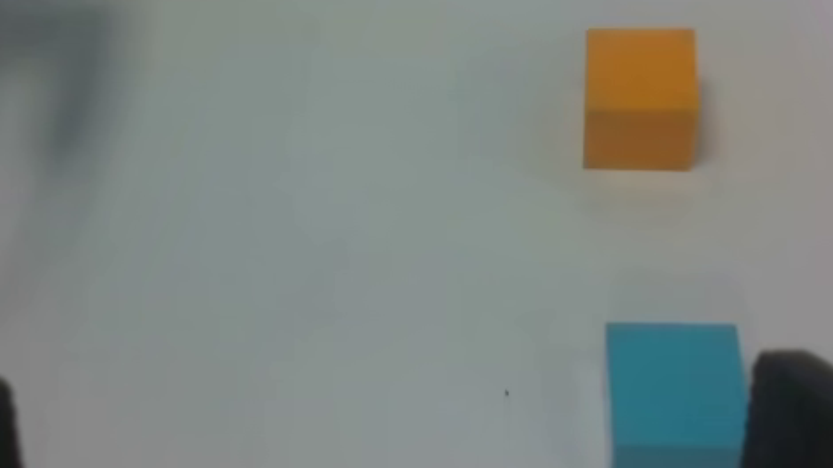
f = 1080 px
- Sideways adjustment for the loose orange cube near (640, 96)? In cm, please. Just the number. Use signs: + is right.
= 11
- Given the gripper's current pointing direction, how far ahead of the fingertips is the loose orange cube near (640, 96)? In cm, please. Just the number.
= 25
